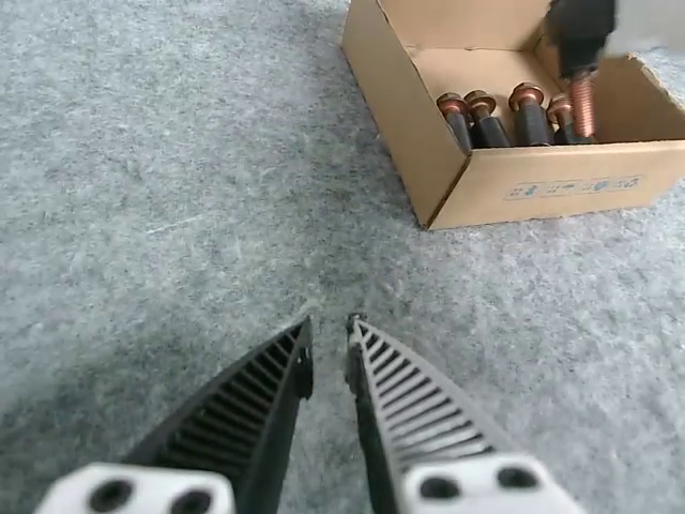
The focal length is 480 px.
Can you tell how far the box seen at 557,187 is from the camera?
Approximately 23.7 cm.
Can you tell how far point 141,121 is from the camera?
Approximately 23.8 cm.
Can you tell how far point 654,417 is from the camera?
Approximately 21.0 cm.
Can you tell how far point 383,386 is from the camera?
Approximately 10.0 cm.
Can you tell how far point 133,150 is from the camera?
Approximately 22.7 cm.
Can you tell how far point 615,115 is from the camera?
Approximately 30.0 cm.
